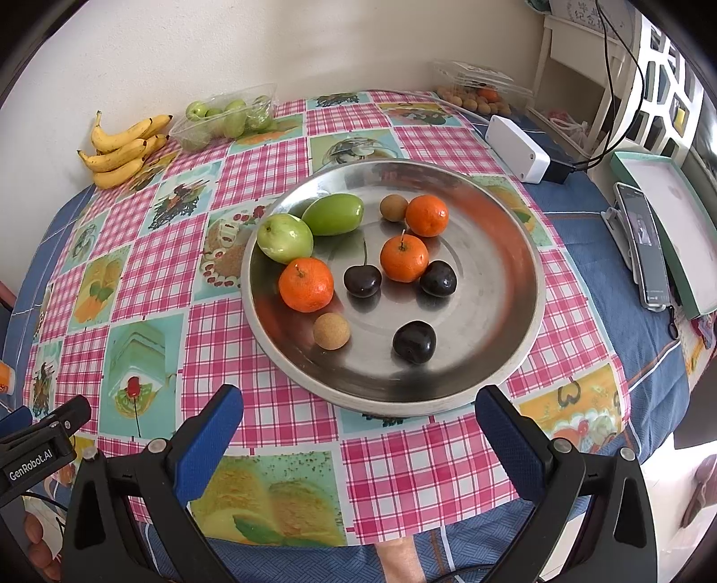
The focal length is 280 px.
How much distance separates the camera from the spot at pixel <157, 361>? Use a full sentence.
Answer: The estimated depth of the spot at pixel <157, 361> from the camera is 19 cm.
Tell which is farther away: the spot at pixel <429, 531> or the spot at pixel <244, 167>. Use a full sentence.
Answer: In this photo, of the spot at pixel <429, 531> and the spot at pixel <244, 167>, the more distant one is the spot at pixel <244, 167>.
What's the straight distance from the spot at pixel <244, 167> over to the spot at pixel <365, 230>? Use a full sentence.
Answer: The real-world distance between the spot at pixel <244, 167> and the spot at pixel <365, 230> is approximately 21 cm.
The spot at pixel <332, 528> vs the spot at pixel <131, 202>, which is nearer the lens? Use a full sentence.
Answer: Of the spot at pixel <332, 528> and the spot at pixel <131, 202>, the one in front from the camera's view is the spot at pixel <332, 528>.
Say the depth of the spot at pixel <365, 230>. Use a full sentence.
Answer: Relative to the camera, the spot at pixel <365, 230> sits at a depth of 24 cm.
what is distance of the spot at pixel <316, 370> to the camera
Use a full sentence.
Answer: The camera sees the spot at pixel <316, 370> at a depth of 17 cm.
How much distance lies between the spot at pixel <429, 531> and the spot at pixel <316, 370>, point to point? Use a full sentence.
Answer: The real-world distance between the spot at pixel <429, 531> and the spot at pixel <316, 370> is approximately 13 cm.
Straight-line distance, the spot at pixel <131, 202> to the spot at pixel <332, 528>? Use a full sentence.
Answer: The Euclidean distance from the spot at pixel <131, 202> to the spot at pixel <332, 528> measures 50 cm.
